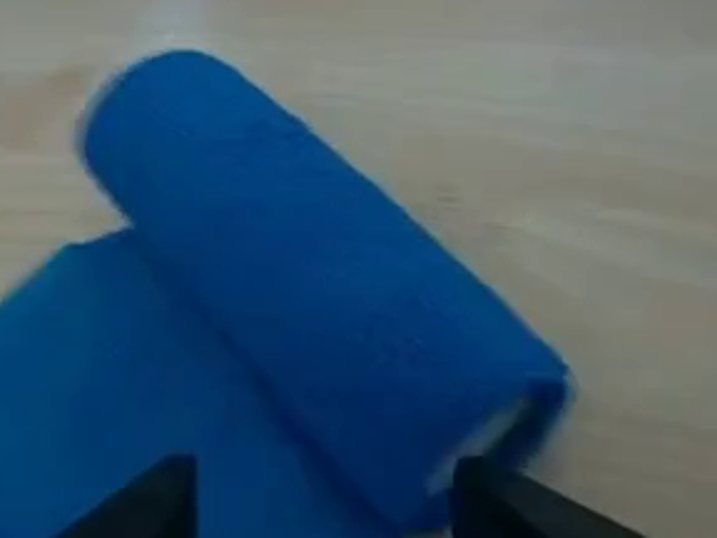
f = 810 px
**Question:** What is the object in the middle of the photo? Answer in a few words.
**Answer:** a partly unrolled blue roll, like a bandage or cloth

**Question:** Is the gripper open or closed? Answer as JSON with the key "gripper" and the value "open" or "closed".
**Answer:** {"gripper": "open"}

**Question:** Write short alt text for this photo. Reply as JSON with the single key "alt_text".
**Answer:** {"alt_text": "A blurry close-up of a partly unrolled roll of blue material on a pale wood-grain surface, with two dark gripper fingertips at the bottom edge."}

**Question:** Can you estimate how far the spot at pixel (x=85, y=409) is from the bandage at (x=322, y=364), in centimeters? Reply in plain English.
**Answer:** 6.0 centimetres

